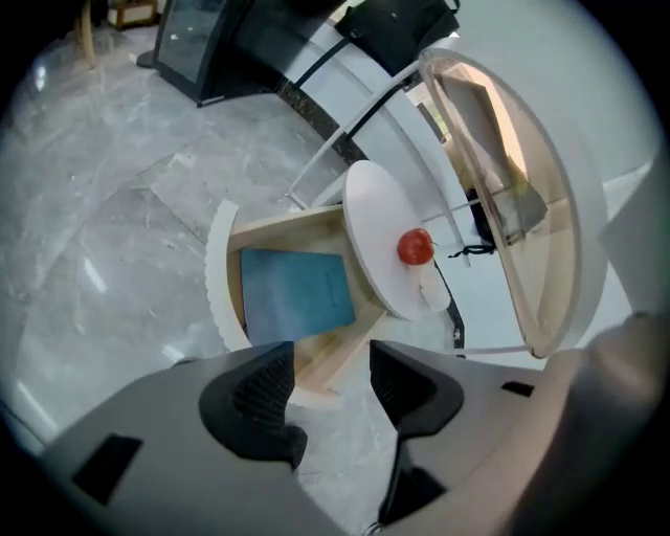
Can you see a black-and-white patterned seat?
nope
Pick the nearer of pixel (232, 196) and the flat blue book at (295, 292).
the flat blue book at (295, 292)
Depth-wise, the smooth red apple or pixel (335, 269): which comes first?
the smooth red apple
